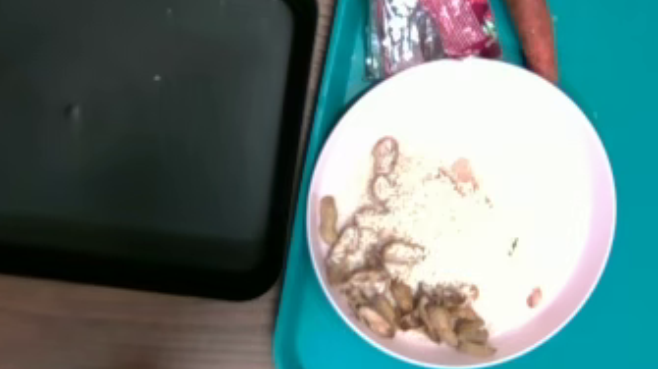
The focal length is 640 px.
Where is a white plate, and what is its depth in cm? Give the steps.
Pixel: (472, 110)
Endpoints: (461, 61), (461, 368)
Size in the image = 368 − 61 = 307 px
Real size ≈ 18.4 cm
Depth = focal length × real size / size in the image = 640 × 18.4 / 307 = 38.4 cm
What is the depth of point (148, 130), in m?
0.381
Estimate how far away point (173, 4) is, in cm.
37.4
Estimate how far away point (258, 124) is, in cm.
38.5
